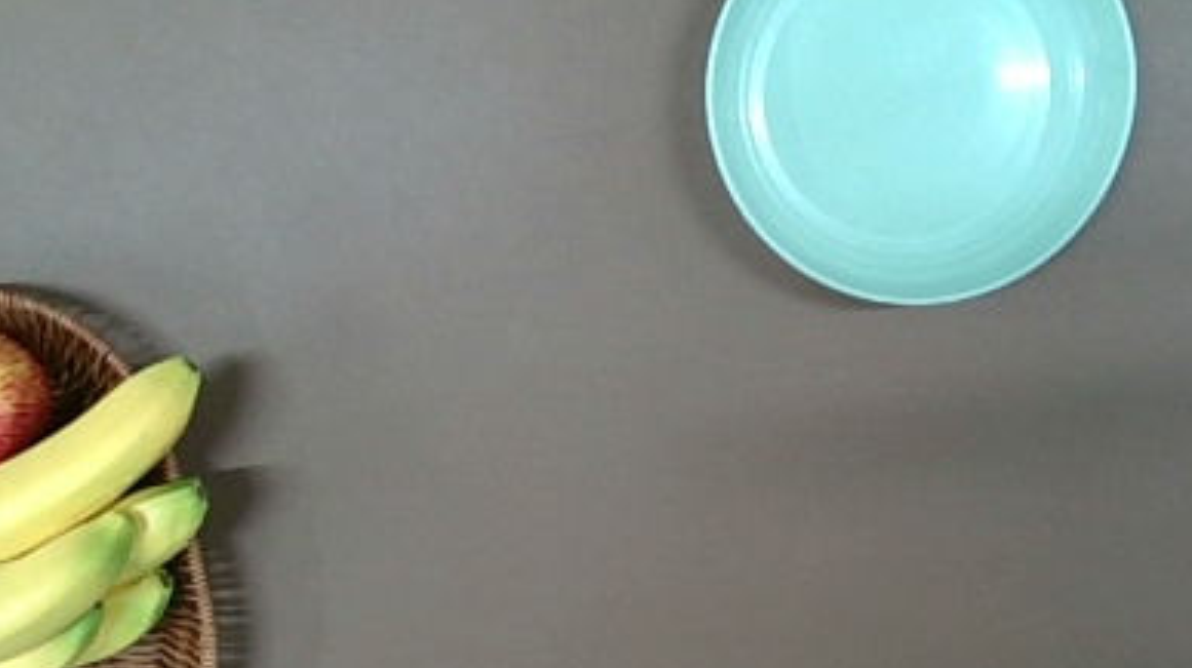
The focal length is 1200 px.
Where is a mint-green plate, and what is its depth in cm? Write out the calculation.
Position in the image: (925, 38)
Edges: (706, 86), (1135, 86)
Apparent size = 1135 − 706 = 429 px
Physical size ≈ 19.8 cm
Depth = focal length × physical size ÷ apparent size = 1200 × 19.8 ÷ 429 = 55.4 cm
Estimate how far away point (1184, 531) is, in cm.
59.8
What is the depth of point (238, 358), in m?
0.599
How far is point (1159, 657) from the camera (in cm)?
60.7
